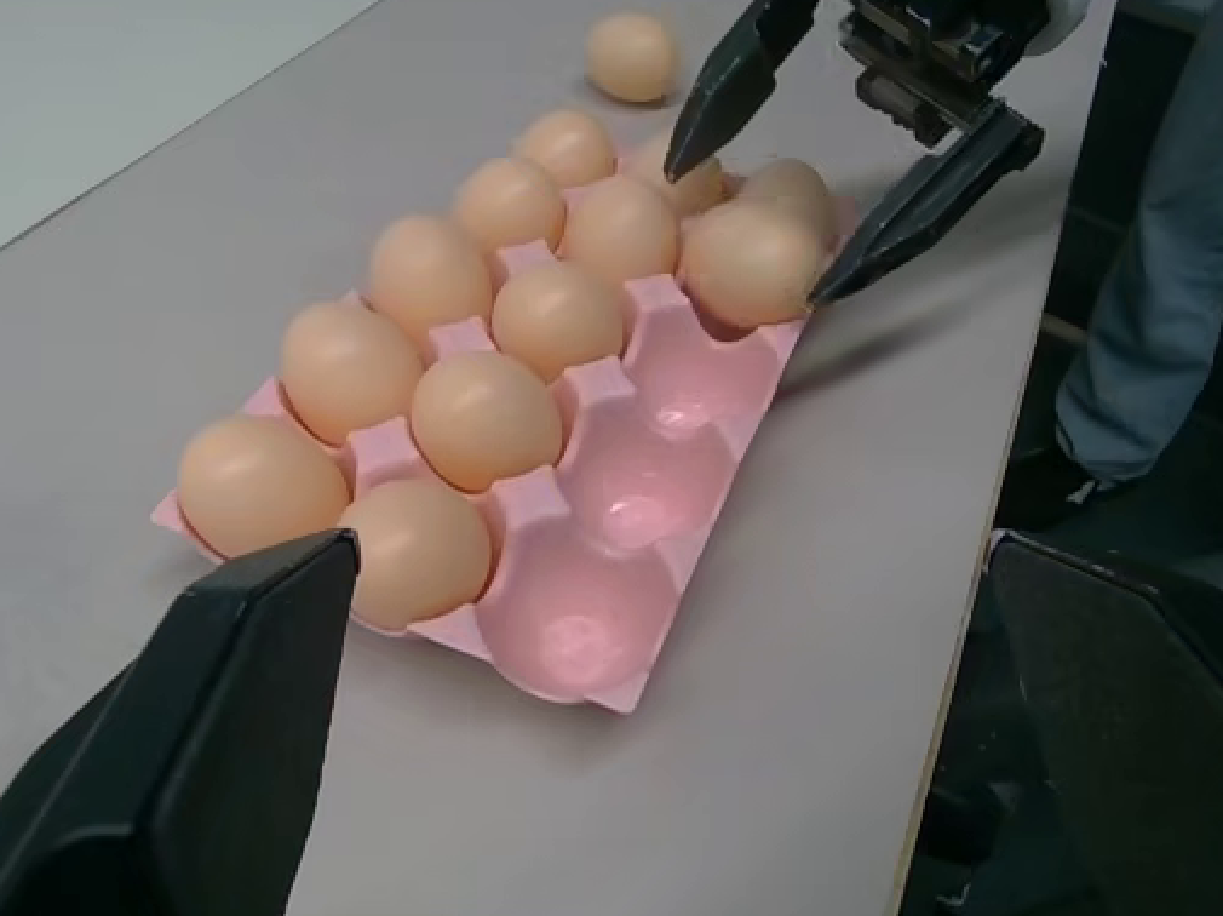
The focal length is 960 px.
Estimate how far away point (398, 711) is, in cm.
24.4
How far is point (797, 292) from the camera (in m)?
0.29
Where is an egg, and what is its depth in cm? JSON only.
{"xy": [257, 483], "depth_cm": 23.8}
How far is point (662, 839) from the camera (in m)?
0.22
